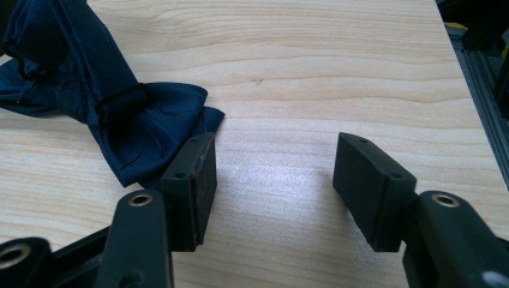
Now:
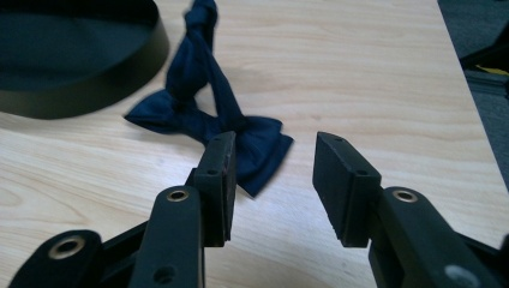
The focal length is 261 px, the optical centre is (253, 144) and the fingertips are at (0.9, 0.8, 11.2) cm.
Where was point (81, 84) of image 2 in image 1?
out of view
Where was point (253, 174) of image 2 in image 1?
[160, 169]
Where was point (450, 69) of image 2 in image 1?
[426, 10]
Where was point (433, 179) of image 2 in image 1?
[409, 156]
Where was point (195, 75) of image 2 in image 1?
[43, 26]
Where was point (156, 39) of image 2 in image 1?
out of view
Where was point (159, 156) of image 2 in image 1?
[29, 152]
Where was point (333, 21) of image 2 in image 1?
out of view
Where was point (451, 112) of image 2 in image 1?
[429, 65]
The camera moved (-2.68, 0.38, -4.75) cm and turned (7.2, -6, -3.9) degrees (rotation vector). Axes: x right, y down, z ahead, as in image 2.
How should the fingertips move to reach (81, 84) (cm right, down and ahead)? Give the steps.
Match in image 1: out of view, so can't triangulate
Depth by eye ≈ 18.1 cm
Right of the camera ≈ -12.1 cm
Down from the camera ≈ -4.2 cm
From the fingertips = (right, down, depth) - fingertips = (-12.1, -4.2, 18.1) - (0.9, 0.8, 11.2) = (-13.0, -5.0, 6.9) cm
Between the fingers? no
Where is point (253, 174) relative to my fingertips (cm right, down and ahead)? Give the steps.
Match in image 1: (160, 169)
Lens distortion: small
Without the rotation = (160, 169) rotated by (-7.2, 6, 3.9) degrees = (186, 196)
Shift in x = 186 - 253 = -67 px
Pixels from centre = 186 - 253 = -67 px
Depth = (focal length * move right - pixels from centre * move ahead) / shift = (261 * (-2.68) - (-67) * (-4.75)) / (-67) = (-699.48 - 318.25) / (-67) = -1017.73 / (-67) = 15.2 cm
Right of the camera = (x - centre x) * depth / focal length = (253 - 253) * 15.2 / 261 = 0.0 cm
Down from the camera = (y - centre y) * depth / focal length = (174 - 144) * 15.2 / 261 = 1.7 cm
From the fingertips = (right, down, depth) - fingertips = (0.0, 1.7, 15.2) - (0.9, 0.8, 11.2) = (-0.9, 0.9, 4.0) cm
Between the fingers? no
